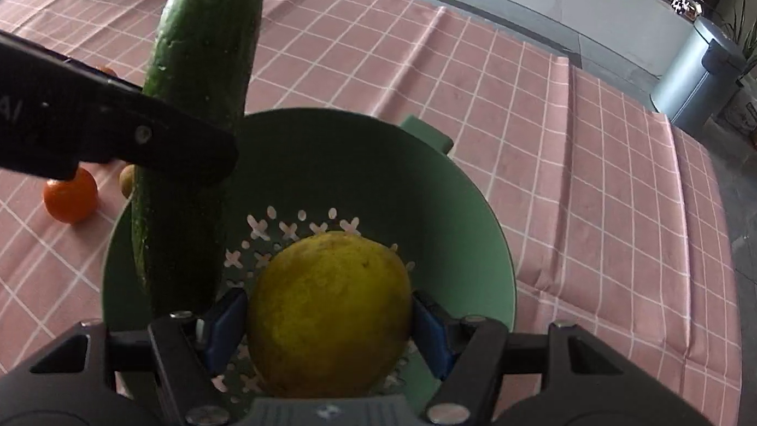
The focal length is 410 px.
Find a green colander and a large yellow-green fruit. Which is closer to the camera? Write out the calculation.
Green colander: pixel (312, 170), depth: about 24.9 cm
Large yellow-green fruit: pixel (330, 304), depth: about 11.0 cm
Comparison: 11.0 < 24.9
Closer to the camera: large yellow-green fruit
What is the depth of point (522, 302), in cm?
25.4
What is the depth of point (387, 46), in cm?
40.8
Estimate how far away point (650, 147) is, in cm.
36.5
